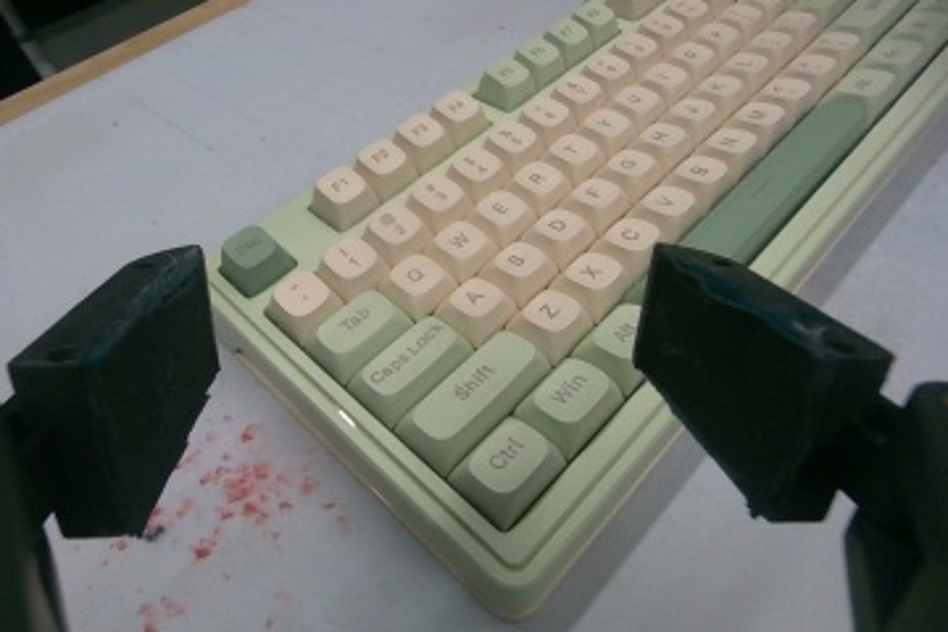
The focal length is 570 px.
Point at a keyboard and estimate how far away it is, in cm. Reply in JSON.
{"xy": [701, 125], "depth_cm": 19.6}
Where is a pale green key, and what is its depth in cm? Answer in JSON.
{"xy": [472, 398], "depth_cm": 14.1}
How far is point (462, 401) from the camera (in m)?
0.141
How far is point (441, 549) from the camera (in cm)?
13.8
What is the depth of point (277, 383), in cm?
17.0
